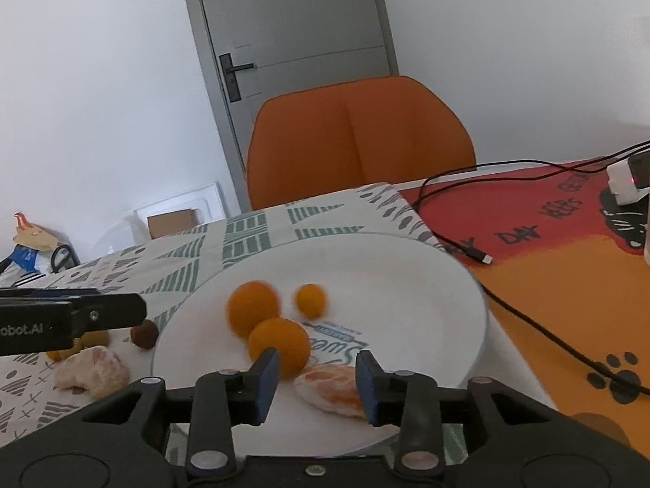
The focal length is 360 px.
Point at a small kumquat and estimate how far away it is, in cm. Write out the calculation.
Position in the image: (310, 301)
Edges: (305, 284), (317, 319)
Span in pixels = √((317 - 305)² + (319 - 284)²) = 37 px
Actual span ≈ 2.7 cm
Depth = focal length × actual span / span in pixels = 360 × 2.7 / 37 = 26.3 cm
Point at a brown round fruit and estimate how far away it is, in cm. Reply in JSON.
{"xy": [144, 336], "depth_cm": 27.1}
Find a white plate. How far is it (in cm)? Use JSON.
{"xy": [426, 290], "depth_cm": 23.0}
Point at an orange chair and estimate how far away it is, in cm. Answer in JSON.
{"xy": [358, 141], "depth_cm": 73.3}
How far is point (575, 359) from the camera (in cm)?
17.7
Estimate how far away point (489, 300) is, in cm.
24.8
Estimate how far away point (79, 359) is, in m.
0.25
